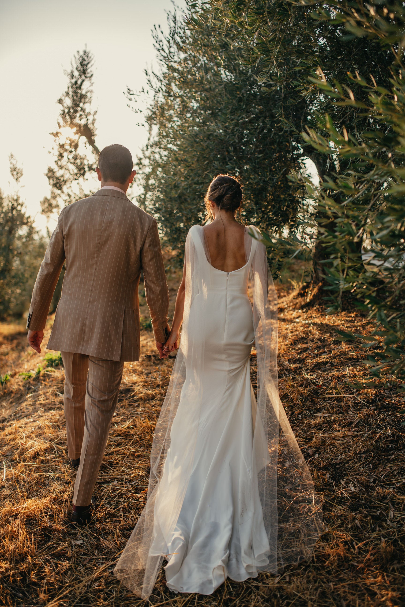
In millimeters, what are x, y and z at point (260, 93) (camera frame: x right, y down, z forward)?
(780, -2847, 5000)

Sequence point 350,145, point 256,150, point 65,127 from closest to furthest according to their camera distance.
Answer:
point 350,145 → point 256,150 → point 65,127

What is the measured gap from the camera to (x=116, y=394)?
121 inches

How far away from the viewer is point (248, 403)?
298 cm

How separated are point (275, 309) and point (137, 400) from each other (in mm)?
3004

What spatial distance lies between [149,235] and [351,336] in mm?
1735

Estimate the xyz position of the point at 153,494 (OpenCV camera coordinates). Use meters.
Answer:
(-0.37, 1.47, 2.83)

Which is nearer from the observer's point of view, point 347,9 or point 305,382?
point 347,9

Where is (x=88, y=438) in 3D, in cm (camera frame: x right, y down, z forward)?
(-90, 107, 292)

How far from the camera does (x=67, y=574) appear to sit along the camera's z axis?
2523 millimetres

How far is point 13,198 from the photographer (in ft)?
48.4

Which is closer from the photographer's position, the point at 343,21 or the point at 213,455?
the point at 343,21

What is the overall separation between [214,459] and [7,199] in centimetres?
1540

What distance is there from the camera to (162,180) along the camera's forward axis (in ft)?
24.0

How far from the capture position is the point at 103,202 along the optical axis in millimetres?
3002

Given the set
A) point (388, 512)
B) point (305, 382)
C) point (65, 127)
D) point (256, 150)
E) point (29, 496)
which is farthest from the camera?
point (65, 127)

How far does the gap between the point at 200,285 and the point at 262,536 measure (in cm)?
188

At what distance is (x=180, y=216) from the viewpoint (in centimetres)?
691

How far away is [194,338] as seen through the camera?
3031 millimetres

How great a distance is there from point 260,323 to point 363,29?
1.97 meters

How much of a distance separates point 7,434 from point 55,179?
25.0 feet

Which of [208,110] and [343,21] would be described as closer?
[343,21]

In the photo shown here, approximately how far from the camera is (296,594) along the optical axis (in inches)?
88.6
